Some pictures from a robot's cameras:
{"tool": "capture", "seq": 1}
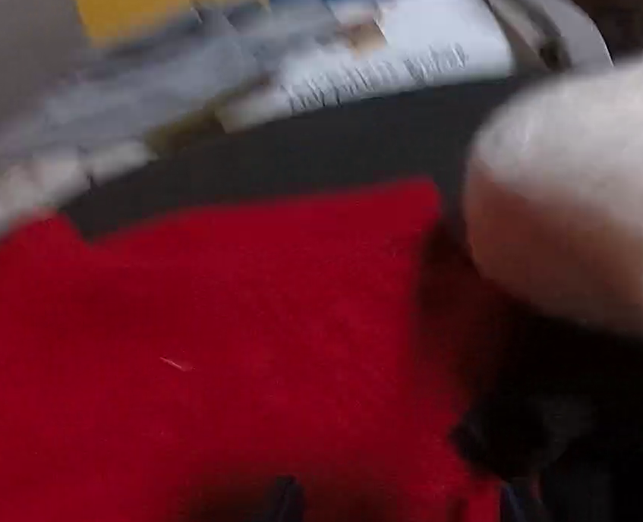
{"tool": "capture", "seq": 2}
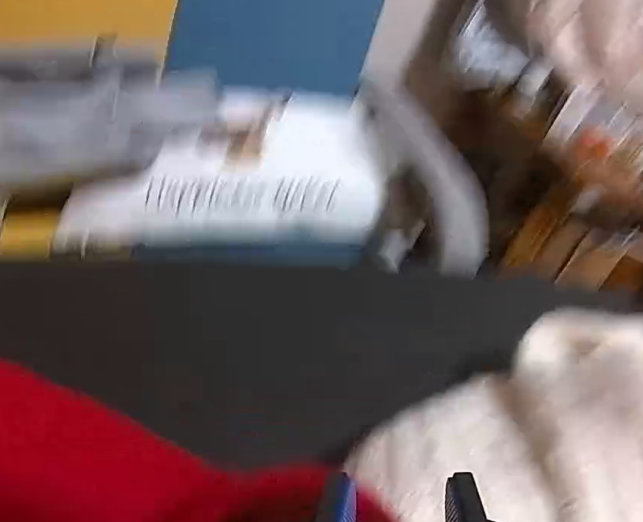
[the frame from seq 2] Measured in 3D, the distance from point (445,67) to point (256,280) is 977 millimetres.
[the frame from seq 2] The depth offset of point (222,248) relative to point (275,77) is -208 millimetres.
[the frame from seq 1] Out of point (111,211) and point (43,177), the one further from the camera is point (43,177).
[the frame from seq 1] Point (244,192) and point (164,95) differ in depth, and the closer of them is point (244,192).
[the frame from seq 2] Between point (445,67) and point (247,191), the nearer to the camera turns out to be point (247,191).
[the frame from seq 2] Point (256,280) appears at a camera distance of 354 millimetres.
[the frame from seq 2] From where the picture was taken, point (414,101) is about 1224 millimetres away.
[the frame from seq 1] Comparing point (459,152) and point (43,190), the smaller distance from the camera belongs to point (459,152).
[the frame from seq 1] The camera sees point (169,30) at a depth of 748 millimetres.
